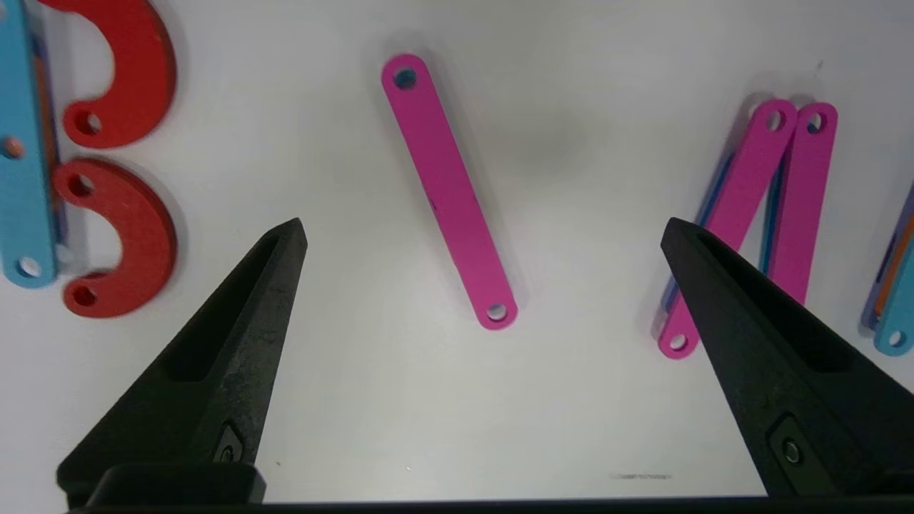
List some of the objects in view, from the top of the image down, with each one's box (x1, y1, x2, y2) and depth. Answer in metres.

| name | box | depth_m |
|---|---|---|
| red curved piece | [40, 0, 176, 148] | 0.183 |
| magenta flat bar | [381, 54, 517, 330] | 0.193 |
| magenta flat bar | [658, 100, 797, 359] | 0.205 |
| magenta flat bar | [768, 103, 838, 304] | 0.213 |
| red curved piece | [52, 158, 177, 318] | 0.197 |
| light blue flat bar | [875, 244, 914, 356] | 0.243 |

